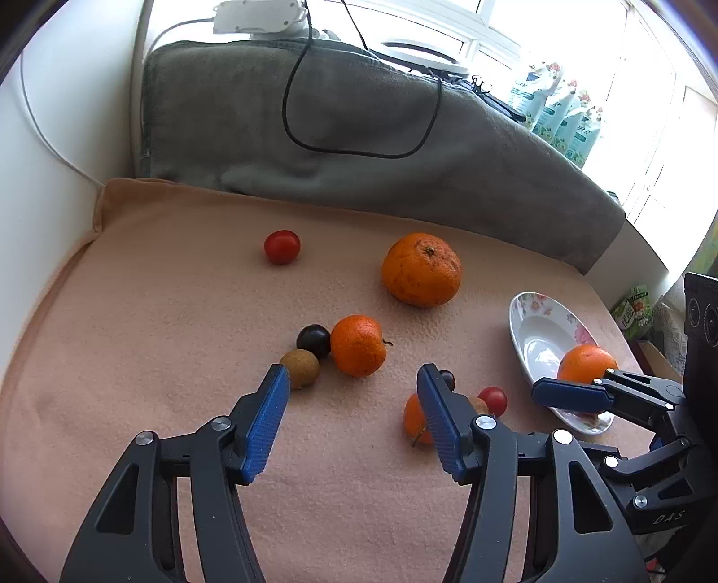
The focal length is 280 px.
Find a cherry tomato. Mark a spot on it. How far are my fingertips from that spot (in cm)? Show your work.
Where the fingertips would meet: pixel (353, 370), depth ≈ 13.1 cm
Cherry tomato: pixel (282, 245), depth ≈ 23.4 cm
Ahead = object depth - fingertip depth = 23.4 - 13.1 = 10.3 cm
Right of the fingertips ≈ -6.2 cm
Down from the fingertips ≈ -8.1 cm
Straight-line distance = sqrt(ahead^2 + right^2 + down^2) = sqrt(10.3^2 + (-6.2)^2 + (-8.1)^2) = 14.5 cm
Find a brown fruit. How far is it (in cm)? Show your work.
Position in the image: (303, 365)
Opposite edges: (293, 350), (309, 384)
Span in the image = sqrt((309 - 293)^2 + (384 - 350)^2) = 38 px
Physical span ≈ 2.4 cm
Distance from the camera = focal length * physical span / span in the image = 280 * 2.4 / 38 = 17.7 cm
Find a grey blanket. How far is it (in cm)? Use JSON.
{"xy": [482, 175], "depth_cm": 28.7}
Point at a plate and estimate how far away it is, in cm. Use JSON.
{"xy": [544, 328], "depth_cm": 26.4}
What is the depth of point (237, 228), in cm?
26.3
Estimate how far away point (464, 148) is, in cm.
26.3
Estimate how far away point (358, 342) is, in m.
0.166
